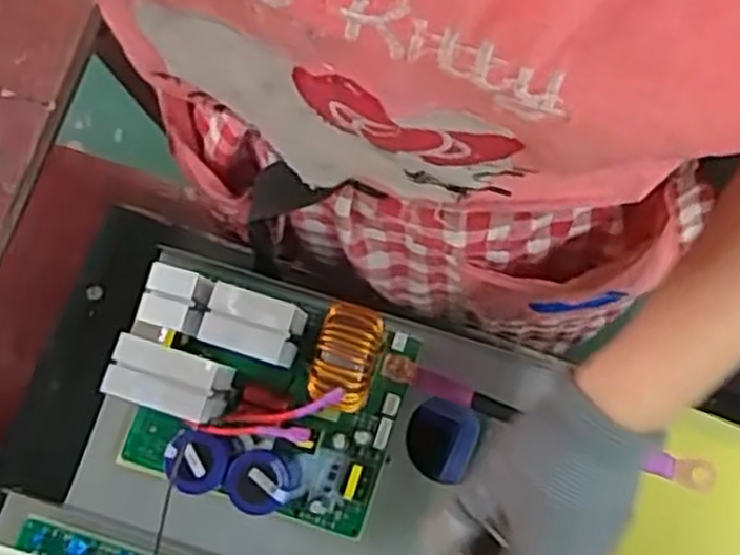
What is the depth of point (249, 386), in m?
0.410
